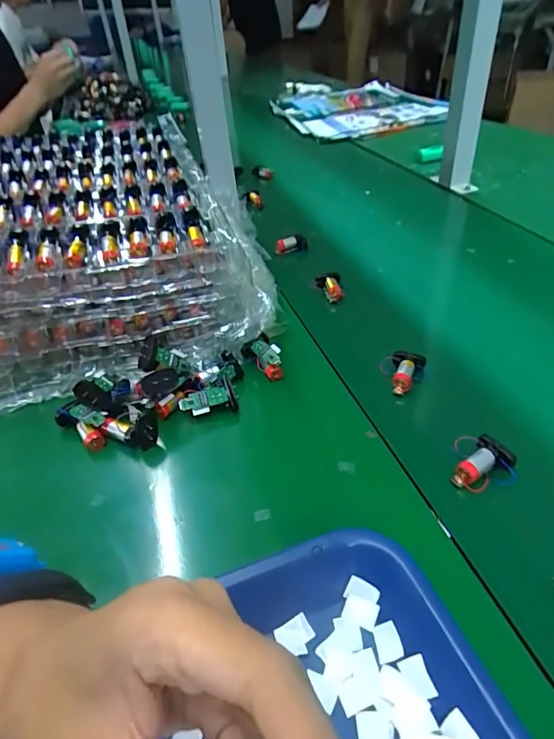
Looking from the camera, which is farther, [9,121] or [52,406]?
[9,121]

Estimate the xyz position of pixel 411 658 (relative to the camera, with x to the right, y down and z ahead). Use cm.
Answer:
(7.5, 16.2, 25.7)

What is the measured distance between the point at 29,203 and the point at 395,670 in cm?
55.8

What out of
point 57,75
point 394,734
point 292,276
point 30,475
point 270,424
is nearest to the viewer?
point 394,734

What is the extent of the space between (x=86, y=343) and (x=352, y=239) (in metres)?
0.48

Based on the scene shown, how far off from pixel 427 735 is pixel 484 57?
0.88m

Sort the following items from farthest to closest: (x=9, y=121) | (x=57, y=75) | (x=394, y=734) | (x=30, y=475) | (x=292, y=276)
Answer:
1. (x=9, y=121)
2. (x=57, y=75)
3. (x=292, y=276)
4. (x=30, y=475)
5. (x=394, y=734)

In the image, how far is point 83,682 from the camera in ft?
0.45

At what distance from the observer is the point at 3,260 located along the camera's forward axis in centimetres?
43.9

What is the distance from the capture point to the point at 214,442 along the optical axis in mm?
637

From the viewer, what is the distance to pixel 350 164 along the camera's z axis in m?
1.13

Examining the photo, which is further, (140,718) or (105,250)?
(105,250)

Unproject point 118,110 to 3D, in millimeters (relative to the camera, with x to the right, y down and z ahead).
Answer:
(-550, -900, 1592)

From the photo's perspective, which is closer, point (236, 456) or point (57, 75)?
point (236, 456)

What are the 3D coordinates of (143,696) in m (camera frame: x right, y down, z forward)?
(-0.039, 0.096, 0.136)

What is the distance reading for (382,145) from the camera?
1.24 metres

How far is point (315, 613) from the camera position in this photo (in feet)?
0.95

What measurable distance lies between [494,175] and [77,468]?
897mm

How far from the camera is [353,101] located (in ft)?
5.07

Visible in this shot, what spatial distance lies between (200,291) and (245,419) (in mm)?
232

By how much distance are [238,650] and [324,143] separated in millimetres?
1212

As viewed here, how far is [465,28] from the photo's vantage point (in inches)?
28.05

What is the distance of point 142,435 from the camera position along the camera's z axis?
15.63 inches
